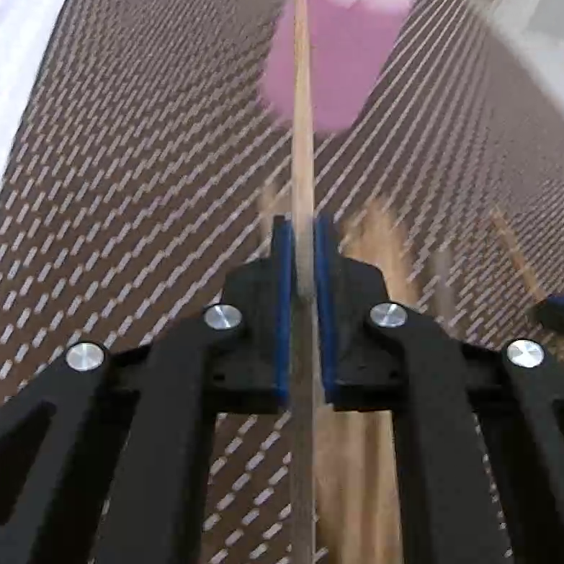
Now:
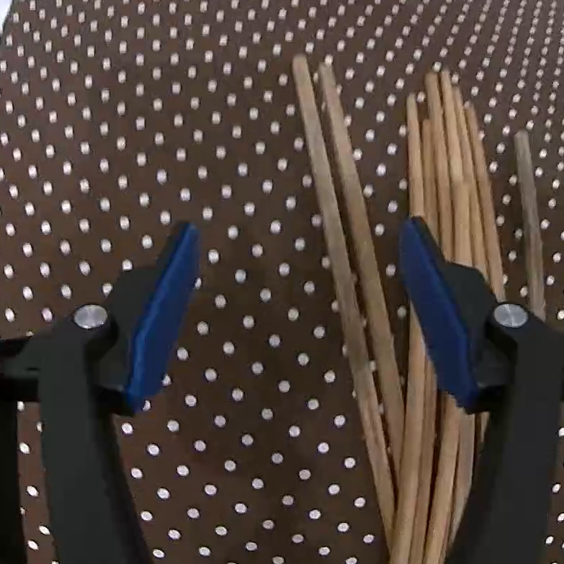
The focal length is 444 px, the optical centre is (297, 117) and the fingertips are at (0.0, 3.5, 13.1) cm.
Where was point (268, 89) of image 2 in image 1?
[235, 210]
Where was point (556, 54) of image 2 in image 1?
[482, 183]
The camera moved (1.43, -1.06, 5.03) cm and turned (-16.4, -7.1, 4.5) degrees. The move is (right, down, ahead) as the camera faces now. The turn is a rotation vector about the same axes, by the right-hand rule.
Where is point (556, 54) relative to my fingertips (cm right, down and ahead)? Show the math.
Same point in image 1: (482, 183)
Lens distortion: too large to triangulate
Depth ≈ 23.2 cm
Right of the camera ≈ 15.5 cm
Down from the camera ≈ -3.8 cm
From the fingertips = (right, down, depth) - fingertips = (15.5, -3.8, 23.2) - (0.0, 3.5, 13.1) = (15.5, -7.3, 10.1) cm
Is that point where the fingertips would close? no
